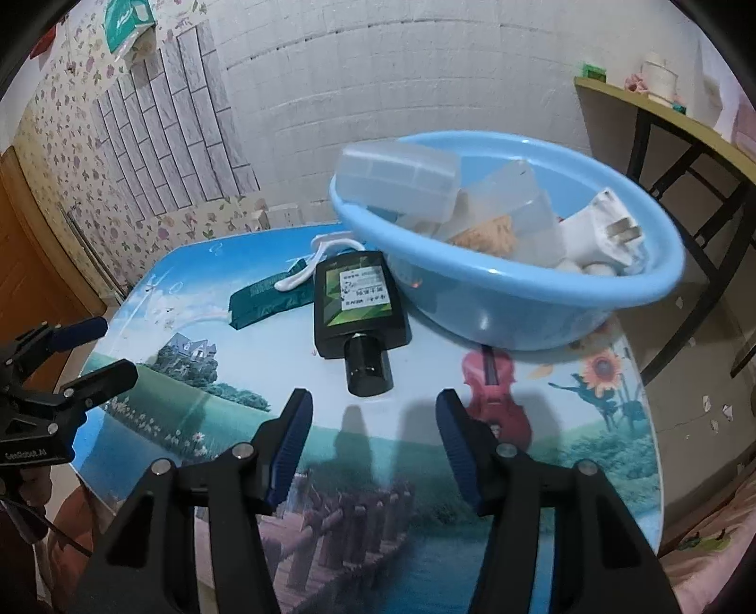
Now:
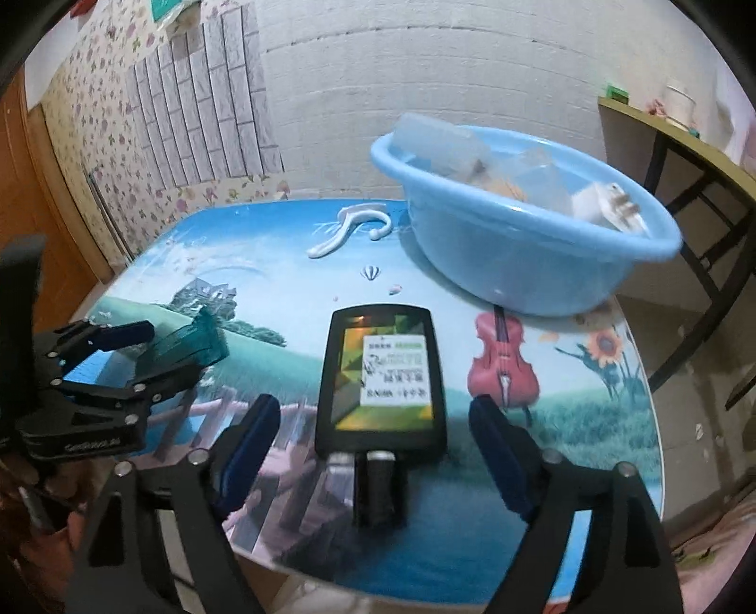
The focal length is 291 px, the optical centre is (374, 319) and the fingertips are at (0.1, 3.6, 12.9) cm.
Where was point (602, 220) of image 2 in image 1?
[597, 253]
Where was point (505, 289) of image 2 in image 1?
[492, 331]
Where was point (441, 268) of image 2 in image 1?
[421, 309]
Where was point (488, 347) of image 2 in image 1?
[477, 394]
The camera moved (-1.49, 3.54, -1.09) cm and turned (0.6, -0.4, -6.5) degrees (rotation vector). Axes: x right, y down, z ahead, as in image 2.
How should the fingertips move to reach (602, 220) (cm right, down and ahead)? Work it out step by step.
Same point in image 1: (597, 253)
Lens distortion: too large to triangulate
Depth by eye ~ 11.3 cm
Right of the camera ~ 12.1 cm
Down from the camera ~ -5.3 cm
From the fingertips = (right, down, depth) - fingertips = (12.1, -5.3, 11.3) - (0.1, 3.6, 12.9) = (12.0, -8.9, -1.6) cm
Would the fingertips close on that exact spot? no
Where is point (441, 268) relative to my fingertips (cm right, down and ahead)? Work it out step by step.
Same point in image 1: (421, 309)
Lens distortion: small
Without the rotation = (421, 309) rotated by (-0.6, 0.4, 6.5) degrees = (424, 318)
Shift in y = 318 - 268 = 50 px
Pixels from centre = 318 - 319 = -1 px
Depth = (focal length * move down - pixels from centre * move ahead) / shift = (291 * 3.54 - (-1) * (-1.09)) / 50 = (1030.14 - 1.09) / 50 = 1029.05 / 50 = 20.6 cm
Right of the camera = (x - centre x) * depth / focal length = (441 - 374) * 20.6 / 291 = 4.7 cm
Down from the camera = (y - centre y) * depth / focal length = (268 - 319) * 20.6 / 291 = -3.6 cm
From the fingertips = (right, down, depth) - fingertips = (4.7, -3.6, 20.6) - (0.1, 3.6, 12.9) = (4.6, -7.2, 7.7) cm
Would the fingertips close on that exact spot? no
